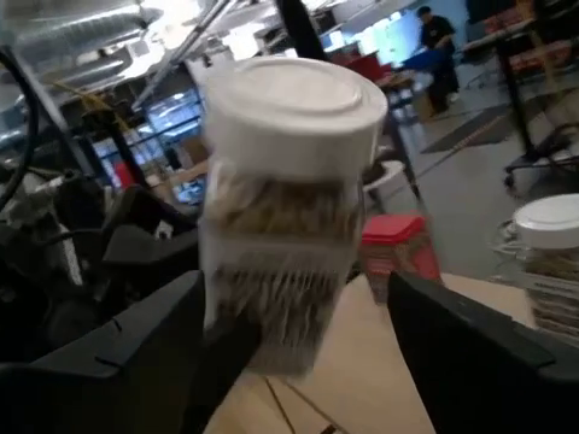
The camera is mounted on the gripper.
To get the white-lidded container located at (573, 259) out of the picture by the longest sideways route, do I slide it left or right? left
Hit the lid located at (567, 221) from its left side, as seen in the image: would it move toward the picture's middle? no
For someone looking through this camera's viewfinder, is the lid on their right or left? right
